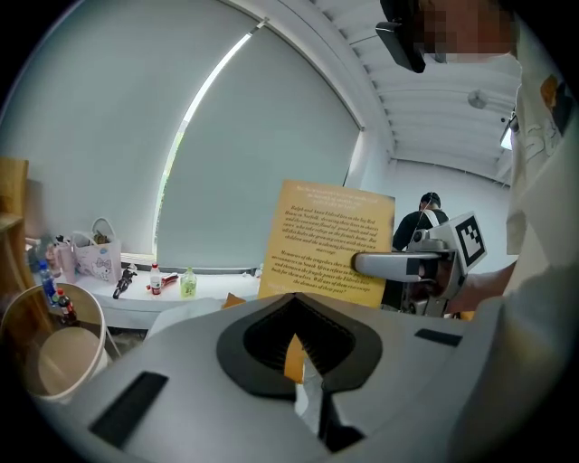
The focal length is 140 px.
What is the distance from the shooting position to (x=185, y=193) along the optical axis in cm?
64.6

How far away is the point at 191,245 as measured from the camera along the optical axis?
0.765 m

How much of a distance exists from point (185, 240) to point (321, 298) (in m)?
0.935

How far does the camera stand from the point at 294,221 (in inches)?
6.54

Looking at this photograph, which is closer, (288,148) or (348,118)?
(288,148)

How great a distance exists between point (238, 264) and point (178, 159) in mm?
836

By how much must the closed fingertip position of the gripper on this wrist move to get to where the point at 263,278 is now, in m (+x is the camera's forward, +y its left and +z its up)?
(0.054, 0.043, -0.009)

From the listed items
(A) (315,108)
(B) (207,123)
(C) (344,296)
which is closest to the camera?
(C) (344,296)

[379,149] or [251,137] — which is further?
[379,149]

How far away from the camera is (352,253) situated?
15.4 cm

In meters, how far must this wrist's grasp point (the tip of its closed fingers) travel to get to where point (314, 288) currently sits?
0.050

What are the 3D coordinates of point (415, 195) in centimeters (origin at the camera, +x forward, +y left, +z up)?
(194.6, -227.4, 61.9)

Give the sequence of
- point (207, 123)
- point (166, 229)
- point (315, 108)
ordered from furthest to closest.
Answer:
point (315, 108) > point (166, 229) > point (207, 123)

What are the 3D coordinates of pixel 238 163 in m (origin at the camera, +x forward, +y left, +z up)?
(0.759, 0.325, 0.408)

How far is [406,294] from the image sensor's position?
5.75 inches

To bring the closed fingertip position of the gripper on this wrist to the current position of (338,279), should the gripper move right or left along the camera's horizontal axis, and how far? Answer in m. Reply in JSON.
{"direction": "right", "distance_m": 0.048}

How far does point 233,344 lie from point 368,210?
0.596 ft

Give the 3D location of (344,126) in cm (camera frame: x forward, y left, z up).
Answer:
(111.3, -52.4, 102.9)

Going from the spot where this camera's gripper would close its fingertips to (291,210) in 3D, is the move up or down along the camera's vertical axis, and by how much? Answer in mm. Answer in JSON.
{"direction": "up", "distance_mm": 78}

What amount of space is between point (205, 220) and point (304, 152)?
877mm

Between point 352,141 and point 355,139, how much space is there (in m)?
0.062

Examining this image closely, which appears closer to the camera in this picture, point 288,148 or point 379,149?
point 288,148

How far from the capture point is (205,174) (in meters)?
0.676

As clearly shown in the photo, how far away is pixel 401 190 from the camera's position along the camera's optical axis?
2.096 metres

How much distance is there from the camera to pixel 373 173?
1.722 meters

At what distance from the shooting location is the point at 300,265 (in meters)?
0.159

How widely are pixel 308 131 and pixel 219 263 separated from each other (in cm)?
122.6
